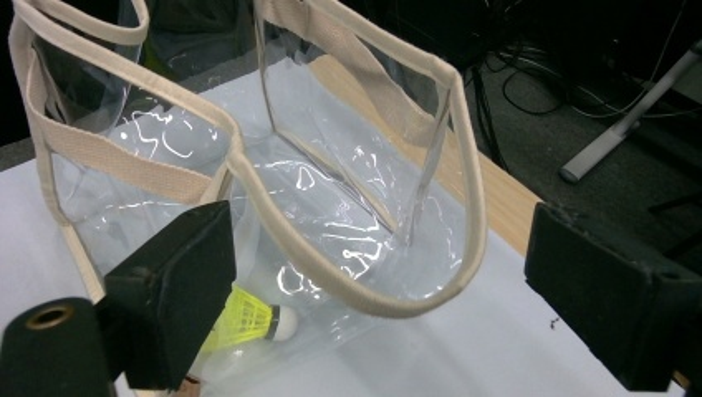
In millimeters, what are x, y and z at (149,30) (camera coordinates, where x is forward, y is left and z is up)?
(298, 167, 141)

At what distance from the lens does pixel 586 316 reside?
0.07 metres

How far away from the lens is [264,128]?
1.346 ft

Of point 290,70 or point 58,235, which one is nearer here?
point 58,235

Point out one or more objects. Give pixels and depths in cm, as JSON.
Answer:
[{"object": "shuttlecock", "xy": [244, 323], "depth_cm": 26.7}]

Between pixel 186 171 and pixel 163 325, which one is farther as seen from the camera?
pixel 186 171

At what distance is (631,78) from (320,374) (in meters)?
1.83

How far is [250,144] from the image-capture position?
0.39 metres

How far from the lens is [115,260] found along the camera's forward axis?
308 millimetres

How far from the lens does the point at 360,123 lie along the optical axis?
1.423 feet

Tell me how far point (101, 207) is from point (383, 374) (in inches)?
11.45

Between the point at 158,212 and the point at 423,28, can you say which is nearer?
the point at 158,212

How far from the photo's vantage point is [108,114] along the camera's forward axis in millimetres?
237

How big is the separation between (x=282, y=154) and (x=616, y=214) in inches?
48.59

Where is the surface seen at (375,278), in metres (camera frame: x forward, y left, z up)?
(0.323, -0.023, -0.071)

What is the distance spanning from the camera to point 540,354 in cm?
29.4

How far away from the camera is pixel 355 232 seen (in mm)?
348

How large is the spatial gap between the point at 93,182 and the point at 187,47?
148 mm
